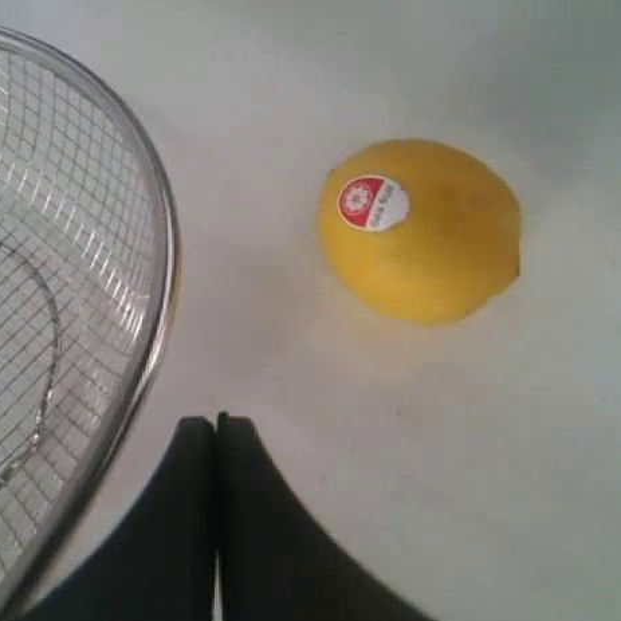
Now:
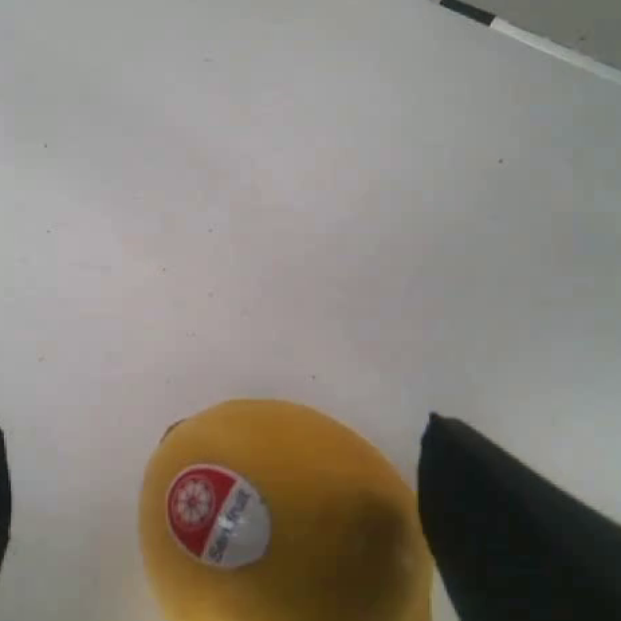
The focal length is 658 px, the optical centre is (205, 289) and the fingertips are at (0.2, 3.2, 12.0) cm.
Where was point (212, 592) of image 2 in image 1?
[373, 246]
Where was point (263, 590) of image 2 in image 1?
[406, 238]
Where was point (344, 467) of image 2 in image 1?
[457, 166]
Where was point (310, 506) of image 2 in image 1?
[435, 188]
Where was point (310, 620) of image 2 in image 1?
[438, 251]
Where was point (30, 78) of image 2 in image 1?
out of view
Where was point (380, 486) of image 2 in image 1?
[481, 175]
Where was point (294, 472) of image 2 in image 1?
[423, 171]
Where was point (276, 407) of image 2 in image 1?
[408, 140]
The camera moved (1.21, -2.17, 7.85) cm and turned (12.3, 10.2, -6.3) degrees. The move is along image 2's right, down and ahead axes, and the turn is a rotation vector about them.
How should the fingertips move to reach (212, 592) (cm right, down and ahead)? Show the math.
Match in image 1: (373, 246)
Lens distortion: small
Corrected for the turn = (373, 246) rotated by (-12.3, -10.2, 6.3) degrees = (249, 399)
Parallax in y = 399 - 592 = -193 px
Pixels from centre = 399 - 289 = 110 px
Depth = (focal length * move down - pixels from centre * move ahead) / parallax = (658 * (-2.17) - 110 * 7.85) / (-193) = (-1427.86 - 863.5) / (-193) = -2291.36 / (-193) = 11.9 cm
Right of the camera = (x - centre x) * depth / focal length = (212 - 205) * 11.9 / 658 = 0.1 cm
Down from the camera = (y - centre y) * depth / focal length = (592 - 289) * 11.9 / 658 = 5.5 cm
Offset = (right, down, depth) - fingertips = (0.1, 5.5, 11.9) - (0.2, 3.2, 12.0) = (-0.1, 2.3, -0.1) cm
If I closed now, would that point be between the fingertips? no
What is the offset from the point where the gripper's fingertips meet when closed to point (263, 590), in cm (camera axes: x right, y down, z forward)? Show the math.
Match in image 1: (406, 238)
Lens distortion: small
Corrected for the turn = (406, 238) rotated by (-12.3, -10.2, 6.3) degrees = (281, 395)
Parallax in y = 395 - 590 = -195 px
Pixels from centre = 395 - 289 = 106 px
Depth = (focal length * move down - pixels from centre * move ahead) / parallax = (658 * (-2.17) - 106 * 7.85) / (-195) = (-1427.86 - 832.1) / (-195) = -2259.96 / (-195) = 11.6 cm
Right of the camera = (x - centre x) * depth / focal length = (263 - 205) * 11.6 / 658 = 1.0 cm
Down from the camera = (y - centre y) * depth / focal length = (590 - 289) * 11.6 / 658 = 5.3 cm
Offset = (right, down, depth) - fingertips = (1.0, 5.3, 11.6) - (0.2, 3.2, 12.0) = (0.8, 2.1, -0.4) cm
If I closed now, would that point be between the fingertips? no
